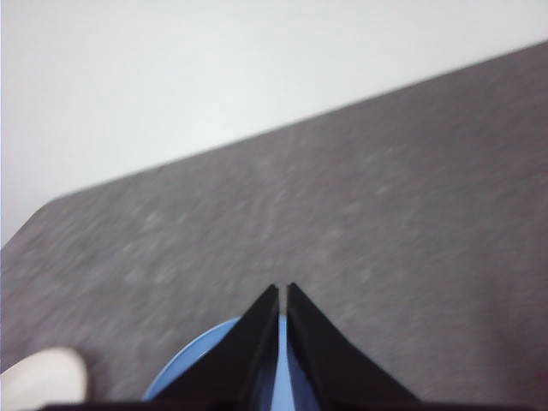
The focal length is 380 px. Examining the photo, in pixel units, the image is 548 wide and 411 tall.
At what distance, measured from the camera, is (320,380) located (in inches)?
2.83

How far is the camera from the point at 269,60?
66.2 cm

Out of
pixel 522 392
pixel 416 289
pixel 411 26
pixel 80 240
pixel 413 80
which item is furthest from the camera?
pixel 80 240

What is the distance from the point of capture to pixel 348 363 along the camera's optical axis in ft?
0.25

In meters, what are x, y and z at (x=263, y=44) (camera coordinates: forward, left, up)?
(0.646, 0.029, 0.268)

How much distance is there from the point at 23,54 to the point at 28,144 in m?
0.22

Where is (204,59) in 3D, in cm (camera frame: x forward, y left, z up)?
(67.9, 13.4, 25.4)

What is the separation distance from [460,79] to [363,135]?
17.4 cm

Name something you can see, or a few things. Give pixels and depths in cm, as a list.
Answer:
- white plate (43, 374): 46.4 cm
- blue plate (187, 357): 38.1 cm

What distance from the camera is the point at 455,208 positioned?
41.1cm

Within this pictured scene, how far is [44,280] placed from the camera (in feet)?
2.15

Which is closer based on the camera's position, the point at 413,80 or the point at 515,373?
the point at 515,373

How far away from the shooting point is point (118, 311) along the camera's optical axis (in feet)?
1.68

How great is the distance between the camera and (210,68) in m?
0.69

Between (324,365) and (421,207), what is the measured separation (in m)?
0.39

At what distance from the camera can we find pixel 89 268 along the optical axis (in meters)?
0.62

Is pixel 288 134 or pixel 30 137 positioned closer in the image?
pixel 288 134

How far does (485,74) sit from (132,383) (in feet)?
2.05
